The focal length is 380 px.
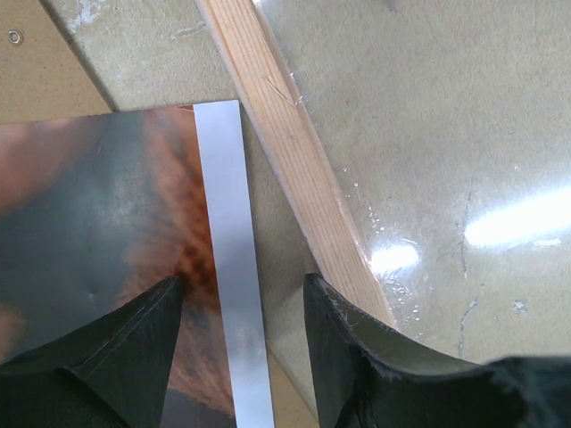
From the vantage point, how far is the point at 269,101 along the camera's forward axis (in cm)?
13.8

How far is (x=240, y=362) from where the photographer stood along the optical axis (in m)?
0.158

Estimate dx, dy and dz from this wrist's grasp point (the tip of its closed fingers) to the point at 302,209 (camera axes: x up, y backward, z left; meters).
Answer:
(0.028, -0.001, -0.022)

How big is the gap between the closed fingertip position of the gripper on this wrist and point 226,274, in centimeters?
0.8

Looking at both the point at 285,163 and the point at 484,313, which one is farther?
the point at 484,313

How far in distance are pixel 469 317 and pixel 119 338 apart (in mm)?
145

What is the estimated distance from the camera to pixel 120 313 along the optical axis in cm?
9.8

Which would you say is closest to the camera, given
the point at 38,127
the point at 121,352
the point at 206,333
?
the point at 121,352

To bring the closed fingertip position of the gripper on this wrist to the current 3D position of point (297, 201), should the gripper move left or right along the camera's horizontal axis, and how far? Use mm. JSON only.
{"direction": "right", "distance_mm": 21}

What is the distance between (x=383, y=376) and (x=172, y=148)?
0.109 m

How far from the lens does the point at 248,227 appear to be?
0.479ft

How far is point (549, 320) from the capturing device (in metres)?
0.172

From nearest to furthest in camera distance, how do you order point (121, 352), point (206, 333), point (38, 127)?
1. point (121, 352)
2. point (38, 127)
3. point (206, 333)

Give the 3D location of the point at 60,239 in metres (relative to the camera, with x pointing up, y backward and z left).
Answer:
(-0.010, -0.140, 0.086)

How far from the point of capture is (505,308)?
169 mm

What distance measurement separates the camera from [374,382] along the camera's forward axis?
6.1cm

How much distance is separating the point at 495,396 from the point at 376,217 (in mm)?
120

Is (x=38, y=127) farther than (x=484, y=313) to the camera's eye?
No

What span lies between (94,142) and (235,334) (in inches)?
3.62

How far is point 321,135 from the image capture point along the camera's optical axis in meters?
0.145

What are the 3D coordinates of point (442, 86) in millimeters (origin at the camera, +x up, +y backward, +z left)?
(47, -146, -58)

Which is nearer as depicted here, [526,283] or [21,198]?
[21,198]

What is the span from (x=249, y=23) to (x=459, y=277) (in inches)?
5.10

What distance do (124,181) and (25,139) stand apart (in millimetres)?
37

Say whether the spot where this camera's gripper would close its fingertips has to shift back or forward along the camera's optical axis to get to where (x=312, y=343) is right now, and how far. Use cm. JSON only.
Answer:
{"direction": "back", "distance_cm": 2.3}

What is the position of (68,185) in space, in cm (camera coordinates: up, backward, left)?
(1.0, -13.6, 8.0)

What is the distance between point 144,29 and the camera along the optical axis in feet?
0.433
